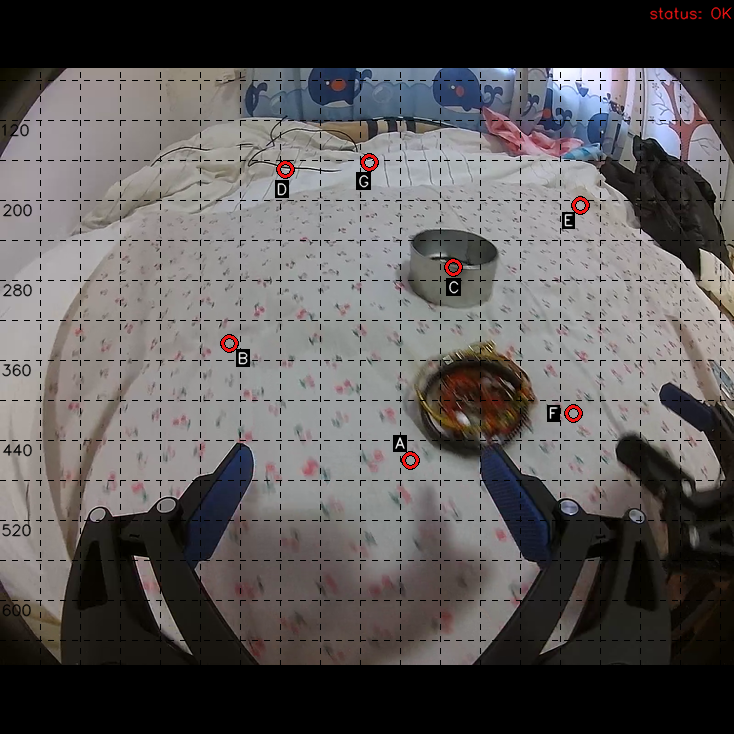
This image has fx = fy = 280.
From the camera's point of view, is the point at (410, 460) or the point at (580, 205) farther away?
the point at (580, 205)
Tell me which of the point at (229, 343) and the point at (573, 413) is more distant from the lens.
the point at (229, 343)
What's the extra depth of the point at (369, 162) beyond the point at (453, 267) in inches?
about 13 inches
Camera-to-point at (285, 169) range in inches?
about 24 inches
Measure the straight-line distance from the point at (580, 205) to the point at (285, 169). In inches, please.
about 32 inches
